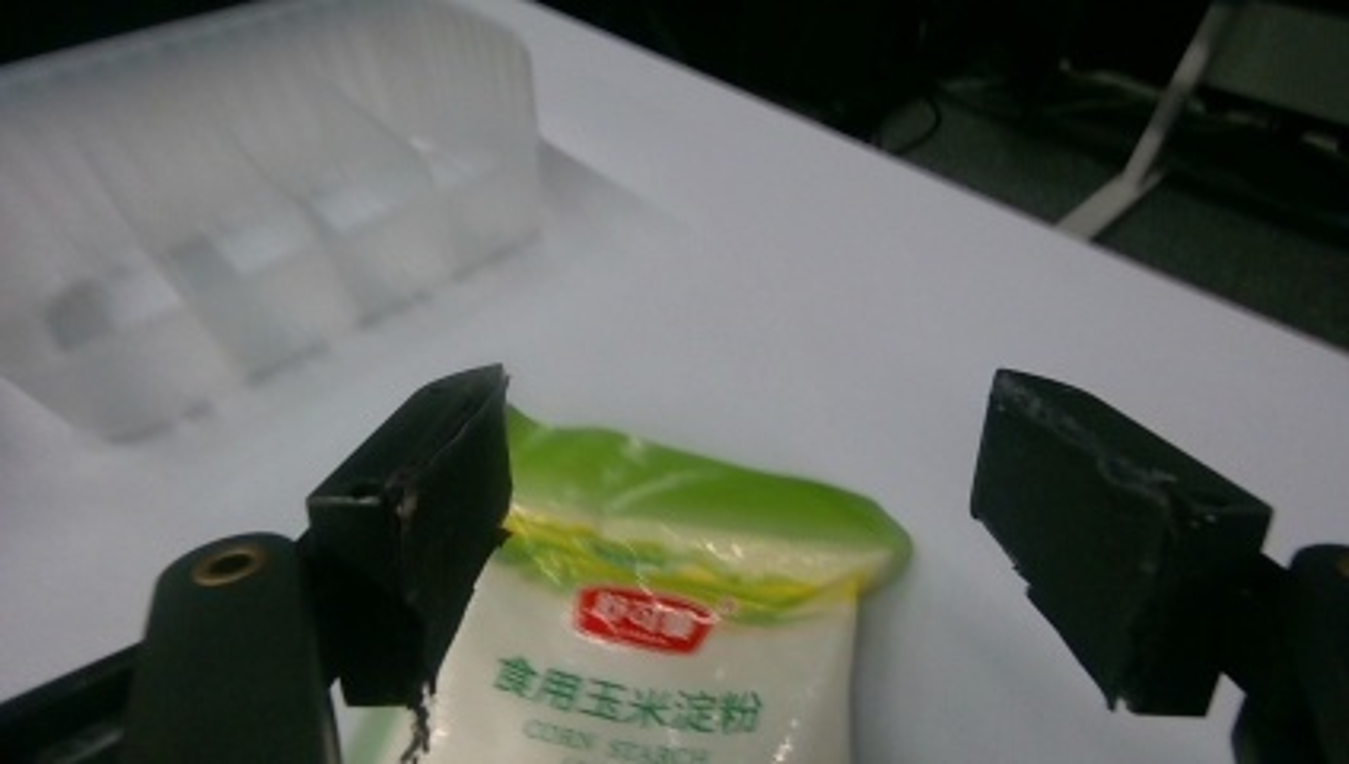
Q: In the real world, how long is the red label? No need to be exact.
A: ~4 centimeters
